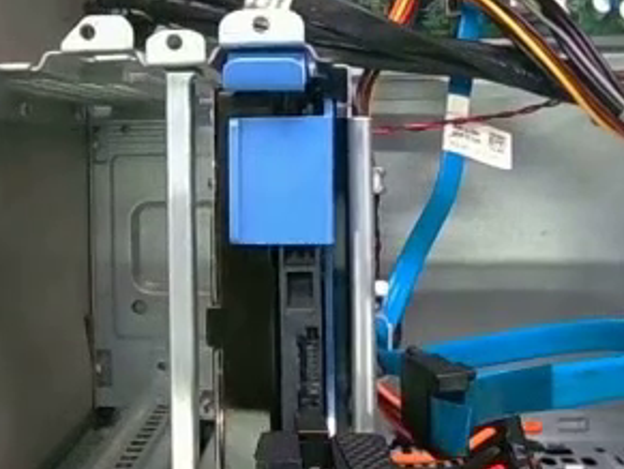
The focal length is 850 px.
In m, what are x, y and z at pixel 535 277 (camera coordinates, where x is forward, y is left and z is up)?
(0.336, -0.086, -0.016)

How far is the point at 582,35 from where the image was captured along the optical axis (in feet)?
0.851

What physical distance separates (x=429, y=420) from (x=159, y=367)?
215 millimetres

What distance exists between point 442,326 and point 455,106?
4.11 inches

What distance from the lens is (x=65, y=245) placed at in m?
0.298

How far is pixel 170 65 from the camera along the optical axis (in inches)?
6.88

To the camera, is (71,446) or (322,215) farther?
(71,446)

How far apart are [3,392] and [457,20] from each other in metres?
0.194

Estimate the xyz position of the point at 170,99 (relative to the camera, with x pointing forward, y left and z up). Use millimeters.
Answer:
(176, 30, 28)

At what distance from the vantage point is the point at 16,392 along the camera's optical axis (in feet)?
0.778

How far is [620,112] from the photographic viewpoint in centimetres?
25.3

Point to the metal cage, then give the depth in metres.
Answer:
(131, 264), 0.336 metres

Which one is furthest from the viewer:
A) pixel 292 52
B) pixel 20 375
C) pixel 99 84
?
pixel 20 375

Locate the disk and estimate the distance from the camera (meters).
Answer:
[281, 183], 0.174 meters

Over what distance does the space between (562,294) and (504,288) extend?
22 millimetres

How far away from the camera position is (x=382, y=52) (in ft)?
0.824

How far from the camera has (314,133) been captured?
173 millimetres

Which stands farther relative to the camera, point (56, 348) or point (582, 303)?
point (582, 303)

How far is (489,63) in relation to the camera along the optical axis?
0.260m
